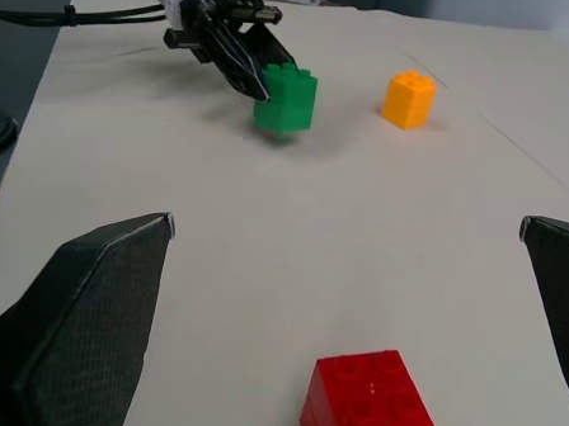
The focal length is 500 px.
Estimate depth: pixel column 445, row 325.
24.0 cm.

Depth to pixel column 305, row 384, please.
20.3 cm.

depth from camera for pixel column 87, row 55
44.1 cm.

